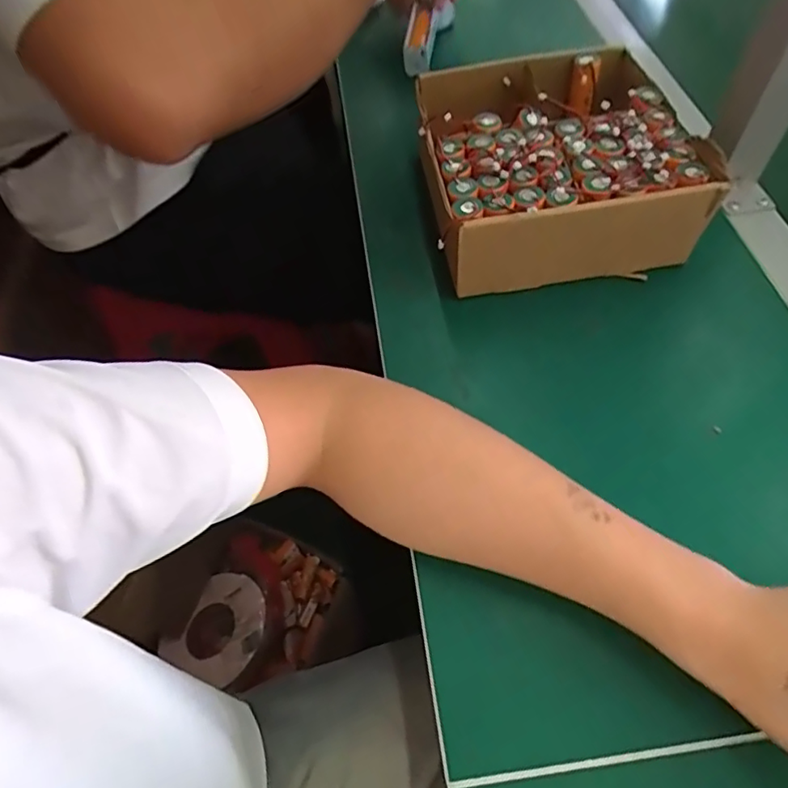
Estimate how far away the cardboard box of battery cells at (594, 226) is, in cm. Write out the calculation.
Endpoints: (435, 220), (728, 182)
Real size ≈ 23.3 cm
Size in pixels = sqrt((728 - 435)^2 + (220 - 182)^2) = 295 px
Focal length ≈ 550 px
Distance from the camera = focal length * real size / size in pixels = 550 * 23.3 / 295 = 43.4 cm
